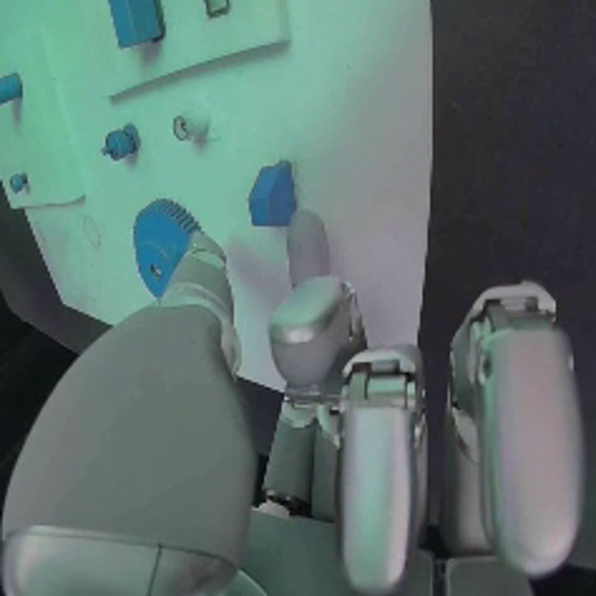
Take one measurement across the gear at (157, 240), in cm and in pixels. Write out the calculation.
Physical size ≈ 4.2 cm
Endpoints: (141, 272), (178, 203)
Apparent size = √((178 - 141)² + (272 - 203)²) = 78 px
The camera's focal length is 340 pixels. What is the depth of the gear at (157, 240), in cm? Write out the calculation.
Depth = focal length × physical size / apparent size = 340 × 4.2 / 78 = 18.3 cm
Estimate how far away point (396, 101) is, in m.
0.106
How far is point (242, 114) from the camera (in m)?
0.141
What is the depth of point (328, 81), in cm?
11.5
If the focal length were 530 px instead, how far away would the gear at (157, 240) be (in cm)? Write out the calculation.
Depth = focal length × physical size / apparent size = 530 × 4.2 / 78 = 28.5 cm
